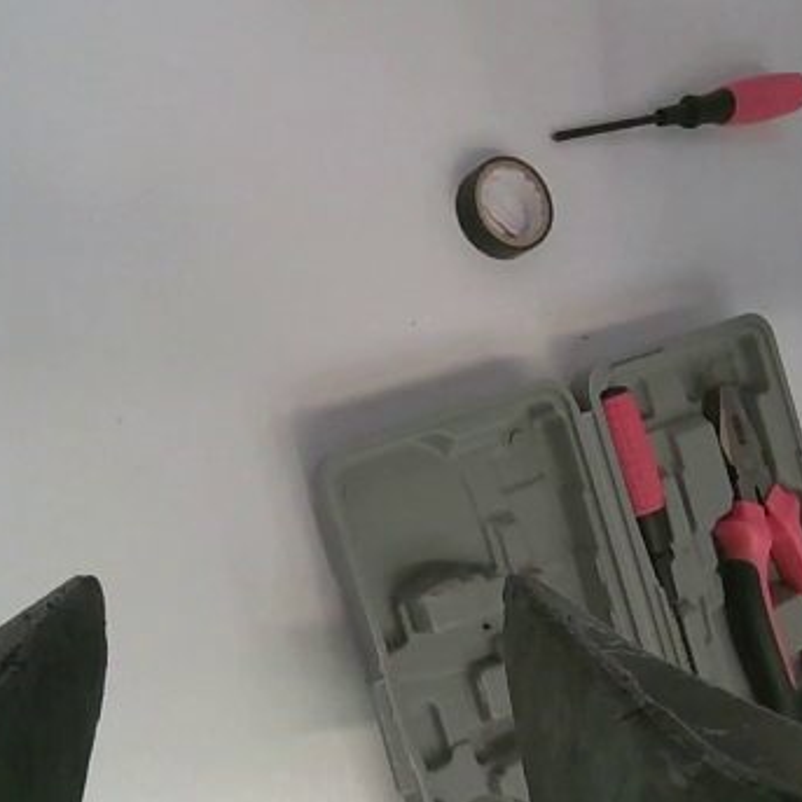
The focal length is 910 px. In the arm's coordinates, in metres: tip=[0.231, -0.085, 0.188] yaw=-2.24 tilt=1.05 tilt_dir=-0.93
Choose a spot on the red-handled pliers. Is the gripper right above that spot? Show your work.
Red-handled pliers: pixel (763, 531)
Where the gripper would land: (96, 598)
Offset right in the picture ~ 0.294 m
Offset up in the picture ~ 0.026 m
Picture right, in the arm's axes = (cos(yaw), sin(yaw)) = (cos(-2.24), sin(-2.24)) = (-0.620, -0.784)
Picture up, in the arm's axes = (-sin(yaw), cos(yaw)) = (0.784, -0.620)
Move = offset right * picture right + offset up * picture up = 0.294 * (-0.620, -0.784) + 0.026 * (0.784, -0.620) = (-0.162, -0.247) m
Goal = tip + move = (0.231, -0.085) + (-0.162, -0.247) = (0.069, -0.332) m
Distance to move = sqrt((-0.162)**2 + (-0.247)**2) = 0.295 m
Lined up (within 0.02 m)? 0.295 >= 0.02, so no
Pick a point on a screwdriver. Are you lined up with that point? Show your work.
Screwdriver: pixel (758, 99)
Where the gripper would land: (96, 598)
Offset right in the picture ~ 0.317 m
Offset up in the picture ~ 0.241 m
Picture right, in the arm's axes = (cos(yaw), sin(yaw)) = (cos(-2.24), sin(-2.24)) = (-0.620, -0.784)
Picture up, in the arm's axes = (-sin(yaw), cos(yaw)) = (0.784, -0.620)
Move = offset right * picture right + offset up * picture up = 0.317 * (-0.620, -0.784) + 0.241 * (0.784, -0.620) = (-0.008, -0.398) m
Goal = tip + move = (0.231, -0.085) + (-0.008, -0.398) = (0.223, -0.483) m
Distance to move = sqrt((-0.008)**2 + (-0.398)**2) = 0.398 m
Lined up (within 0.02 m)? 0.398 >= 0.02, so no
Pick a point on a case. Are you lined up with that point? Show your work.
Case: pixel (473, 496)
Where the gripper would land: (96, 598)
Offset right in the picture ~ 0.150 m
Offset up in the picture ~ 0.039 m
Picture right, in the arm's axes = (cos(yaw), sin(yaw)) = (cos(-2.24), sin(-2.24)) = (-0.620, -0.784)
Picture up, in the arm's axes = (-sin(yaw), cos(yaw)) = (0.784, -0.620)
Move = offset right * picture right + offset up * picture up = 0.150 * (-0.620, -0.784) + 0.039 * (0.784, -0.620) = (-0.062, -0.142) m
Goal = tip + move = (0.231, -0.085) + (-0.062, -0.142) = (0.169, -0.227) m
Distance to move = sqrt((-0.062)**2 + (-0.142)**2) = 0.155 m
Lined up (within 0.02 m)? 0.155 >= 0.02, so no
